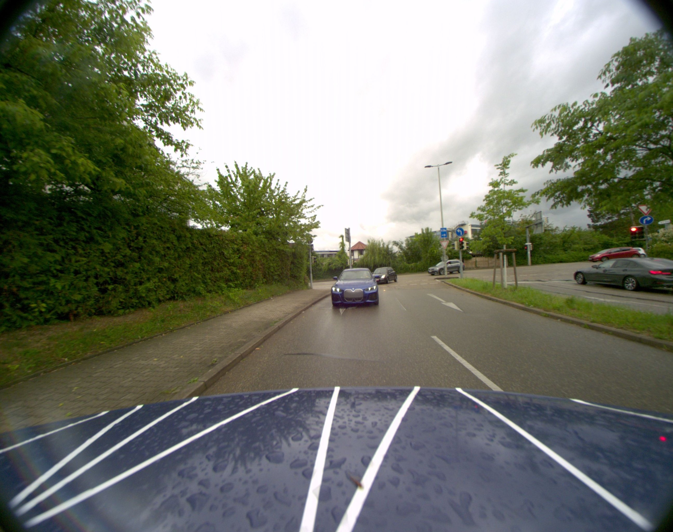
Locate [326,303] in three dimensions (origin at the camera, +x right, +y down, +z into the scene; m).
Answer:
(-0.54, 1.61, 11.02)

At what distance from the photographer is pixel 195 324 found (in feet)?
21.4

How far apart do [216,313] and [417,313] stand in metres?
6.54

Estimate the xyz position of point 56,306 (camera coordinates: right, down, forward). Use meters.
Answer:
(-4.87, 0.66, 4.09)

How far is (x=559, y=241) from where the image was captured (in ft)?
123

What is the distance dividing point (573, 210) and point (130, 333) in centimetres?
1031

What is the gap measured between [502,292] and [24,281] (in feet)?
43.7

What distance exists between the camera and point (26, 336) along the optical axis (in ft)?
12.7

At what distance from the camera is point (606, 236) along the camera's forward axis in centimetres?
3776

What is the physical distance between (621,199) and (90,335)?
11183mm

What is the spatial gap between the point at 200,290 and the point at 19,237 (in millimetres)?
4395

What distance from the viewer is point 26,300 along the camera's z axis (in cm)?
375

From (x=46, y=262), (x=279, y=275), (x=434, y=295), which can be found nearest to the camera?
(x=46, y=262)

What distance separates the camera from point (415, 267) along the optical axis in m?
43.4

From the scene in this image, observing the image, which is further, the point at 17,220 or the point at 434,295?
the point at 434,295

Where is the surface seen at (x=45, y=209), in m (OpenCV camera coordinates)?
(-5.54, -1.12, 4.48)

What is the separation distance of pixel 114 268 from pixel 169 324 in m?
1.77

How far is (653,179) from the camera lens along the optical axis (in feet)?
14.0

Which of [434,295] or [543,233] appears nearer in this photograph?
[434,295]

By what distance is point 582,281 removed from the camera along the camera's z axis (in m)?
12.9

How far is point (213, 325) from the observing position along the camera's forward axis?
22.3 feet

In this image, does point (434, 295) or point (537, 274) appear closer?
point (434, 295)

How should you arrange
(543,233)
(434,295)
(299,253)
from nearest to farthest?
(434,295)
(299,253)
(543,233)
